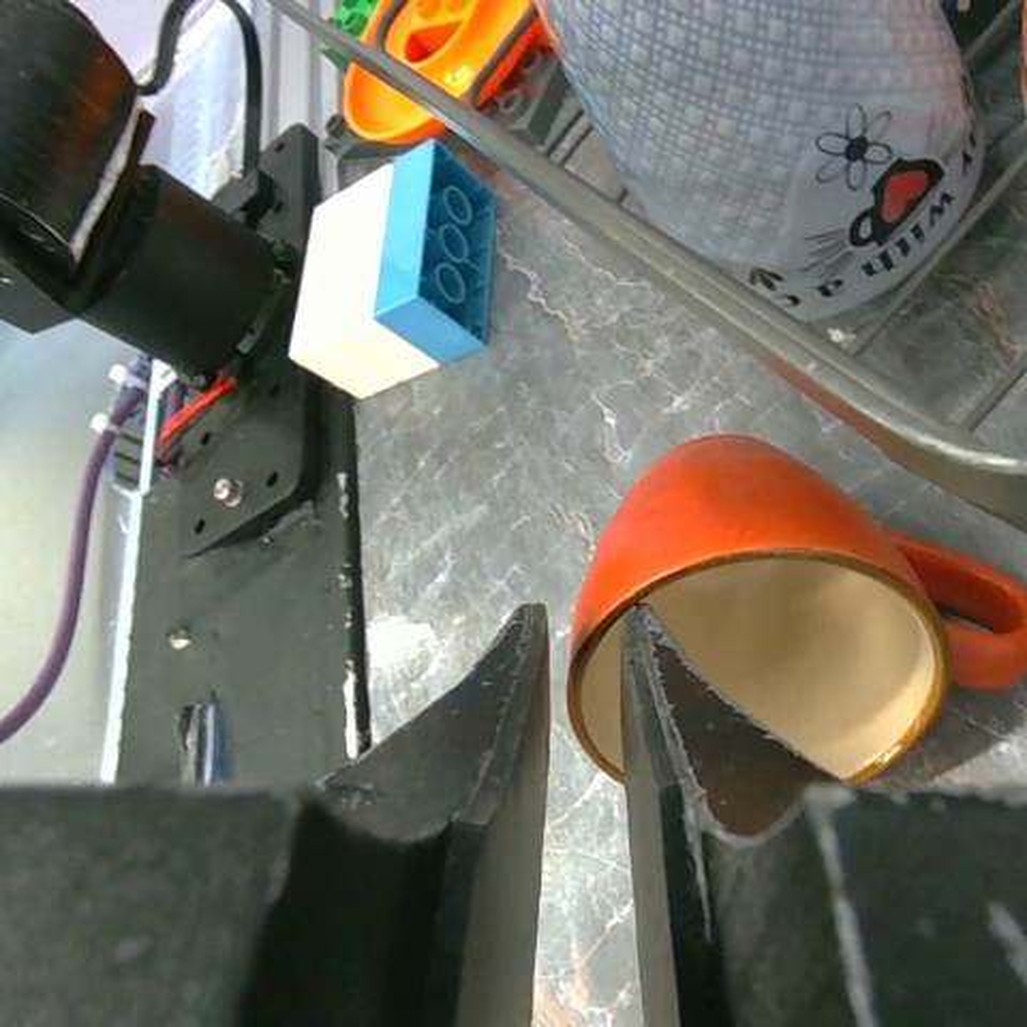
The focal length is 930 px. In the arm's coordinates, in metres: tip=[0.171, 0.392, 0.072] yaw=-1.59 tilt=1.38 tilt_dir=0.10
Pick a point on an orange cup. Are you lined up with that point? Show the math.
Orange cup: pixel (796, 598)
Going straight down, the gripper lands at: (587, 621)
Gap right in the picture: about 0.025 m
Gap up in the picture: about 0.008 m
Picture right, in the arm's axes = (cos(yaw), sin(yaw)) = (cos(-1.59), sin(-1.59)) = (-0.019, -1.000)
Picture up, in the arm's axes = (-sin(yaw), cos(yaw)) = (1.000, -0.019)
Move = gap right * picture right + gap up * picture up = 0.025 * (-0.019, -1.000) + 0.008 * (1.000, -0.019) = (0.008, -0.025) m
Target = tip + move = (0.171, 0.392) + (0.008, -0.025) = (0.179, 0.367) m
Distance to move = sqrt(0.008^2 + (-0.025)^2) = 0.026 m
Lined up (within 0.02 m)? 0.026 >= 0.02, so no
